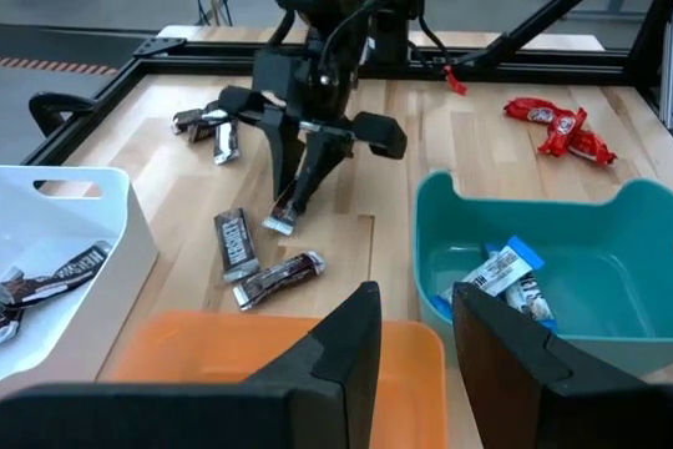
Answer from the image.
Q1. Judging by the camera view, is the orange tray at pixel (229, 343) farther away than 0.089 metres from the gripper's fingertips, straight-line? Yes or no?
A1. yes

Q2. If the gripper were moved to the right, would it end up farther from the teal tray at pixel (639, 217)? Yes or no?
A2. no

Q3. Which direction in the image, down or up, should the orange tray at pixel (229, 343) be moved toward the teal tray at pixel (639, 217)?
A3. up

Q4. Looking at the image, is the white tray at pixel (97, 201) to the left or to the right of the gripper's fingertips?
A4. left

